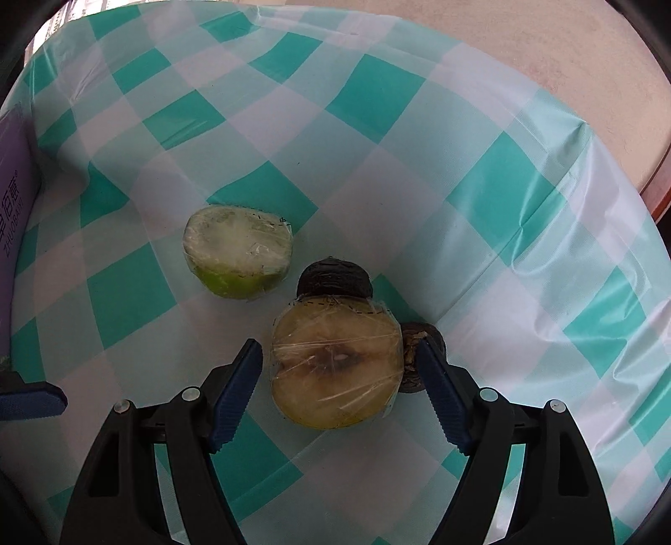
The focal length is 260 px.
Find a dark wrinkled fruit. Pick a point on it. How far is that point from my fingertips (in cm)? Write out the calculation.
Where the fingertips would meet: pixel (339, 349), depth ~ 12.9 cm
Dark wrinkled fruit: pixel (327, 277), depth ~ 12.7 cm
Ahead = object depth - fingertip depth = 12.7 - 12.9 = -0.2 cm
Right of the fingertips ~ -0.6 cm
Down from the fingertips ~ -3.7 cm
Straight-line distance = sqrt(ahead**2 + right**2 + down**2) = sqrt((-0.2)**2 + (-0.6)**2 + (-3.7)**2) = 3.8 cm
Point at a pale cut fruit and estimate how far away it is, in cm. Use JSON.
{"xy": [238, 250], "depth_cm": 12.2}
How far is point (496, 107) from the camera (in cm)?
10.4
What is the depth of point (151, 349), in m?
0.108
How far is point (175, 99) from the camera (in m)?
0.152
